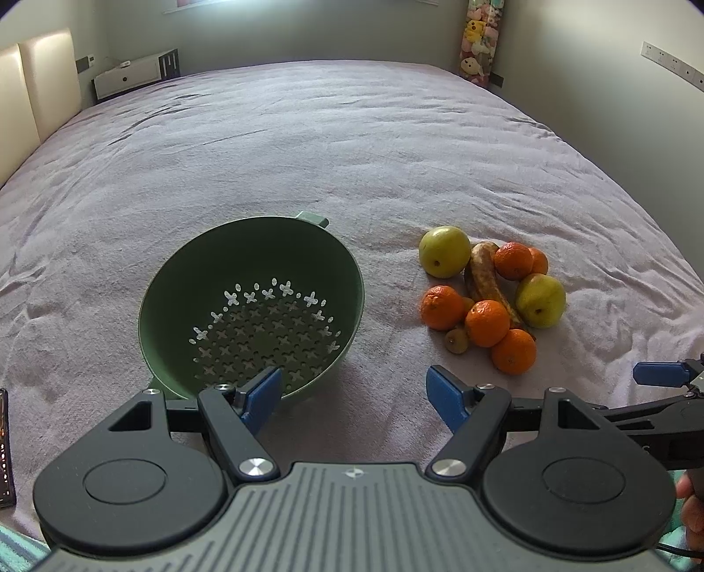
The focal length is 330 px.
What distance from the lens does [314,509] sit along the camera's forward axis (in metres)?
0.05

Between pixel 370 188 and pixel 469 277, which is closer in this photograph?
pixel 469 277

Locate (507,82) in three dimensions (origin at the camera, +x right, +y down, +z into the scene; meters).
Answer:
(1.125, -1.558, 1.859)

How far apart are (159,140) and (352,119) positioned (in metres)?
0.49

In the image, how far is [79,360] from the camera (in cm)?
27.6

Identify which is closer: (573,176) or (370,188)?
(370,188)

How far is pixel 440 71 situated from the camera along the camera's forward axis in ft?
4.24

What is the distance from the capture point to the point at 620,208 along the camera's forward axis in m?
0.58

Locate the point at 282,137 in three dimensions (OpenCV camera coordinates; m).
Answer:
(-0.153, -0.332, 0.631)

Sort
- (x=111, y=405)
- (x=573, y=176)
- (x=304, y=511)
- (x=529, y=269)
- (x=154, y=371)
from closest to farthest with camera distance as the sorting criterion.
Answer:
1. (x=304, y=511)
2. (x=154, y=371)
3. (x=111, y=405)
4. (x=529, y=269)
5. (x=573, y=176)

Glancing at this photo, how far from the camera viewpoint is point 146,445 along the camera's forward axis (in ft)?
0.20

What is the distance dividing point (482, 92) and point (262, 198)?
1132 millimetres

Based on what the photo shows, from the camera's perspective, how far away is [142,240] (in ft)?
1.33

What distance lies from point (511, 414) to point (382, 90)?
1.07 metres

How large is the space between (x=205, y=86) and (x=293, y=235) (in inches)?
44.67

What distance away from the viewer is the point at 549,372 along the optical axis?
0.31m

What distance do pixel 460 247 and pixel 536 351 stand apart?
0.14m

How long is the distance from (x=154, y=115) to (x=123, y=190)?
20.46 inches

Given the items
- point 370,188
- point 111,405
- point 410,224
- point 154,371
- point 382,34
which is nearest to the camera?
point 154,371

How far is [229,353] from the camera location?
310 mm

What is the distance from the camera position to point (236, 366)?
0.983 feet

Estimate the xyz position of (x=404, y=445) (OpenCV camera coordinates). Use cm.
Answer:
(4.3, 12.9, 26.0)
